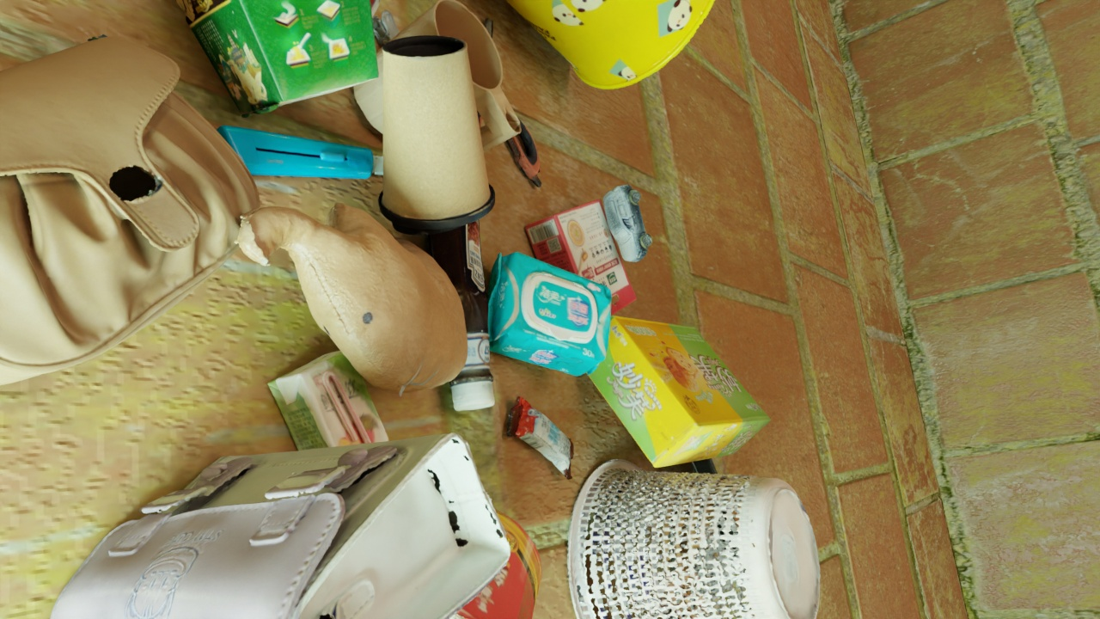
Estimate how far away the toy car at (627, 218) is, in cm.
90.2
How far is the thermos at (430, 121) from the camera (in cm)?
60.3
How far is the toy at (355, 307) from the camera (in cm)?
55.0
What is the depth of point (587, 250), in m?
0.863
